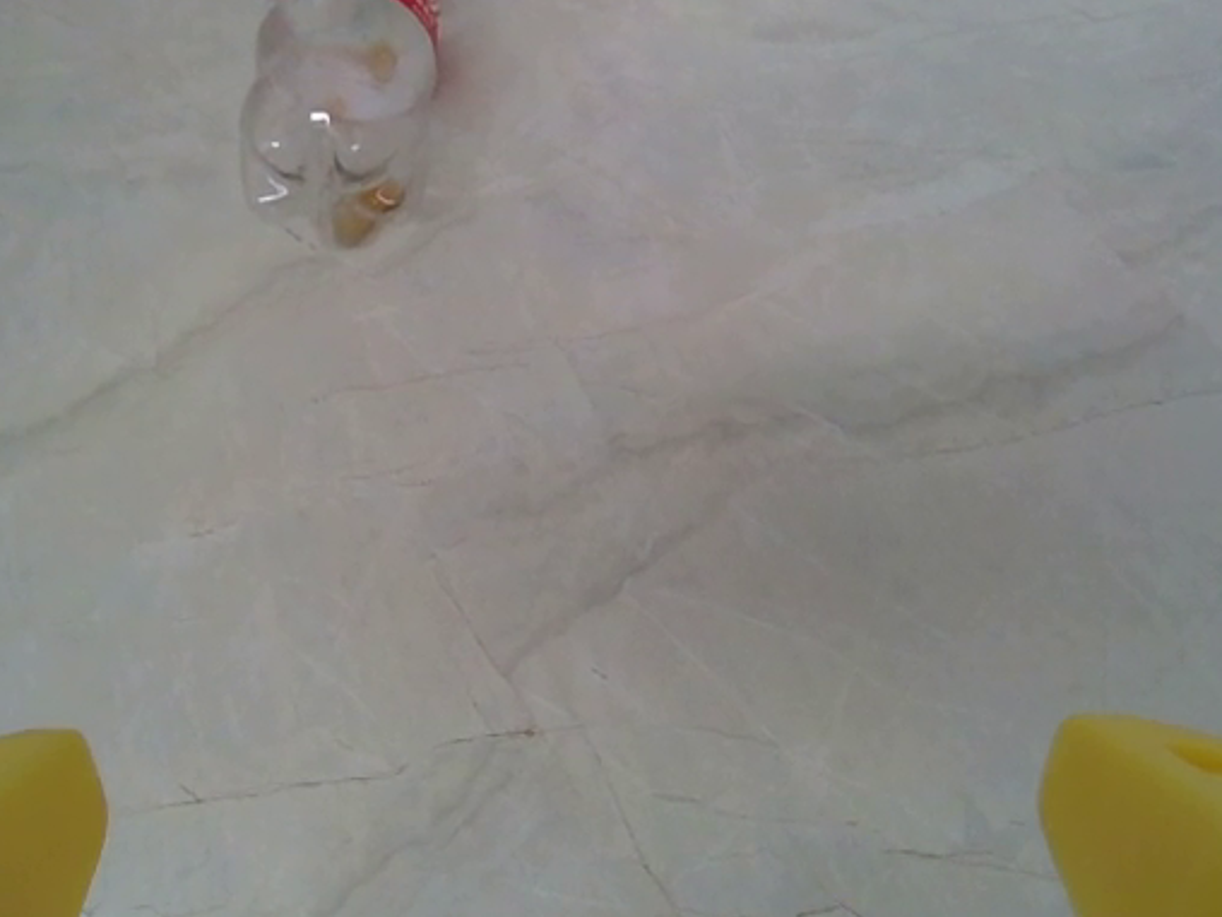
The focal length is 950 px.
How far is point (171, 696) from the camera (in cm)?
27.4
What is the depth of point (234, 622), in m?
0.280
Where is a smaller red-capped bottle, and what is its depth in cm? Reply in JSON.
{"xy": [335, 116], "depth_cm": 29.1}
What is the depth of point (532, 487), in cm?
27.4
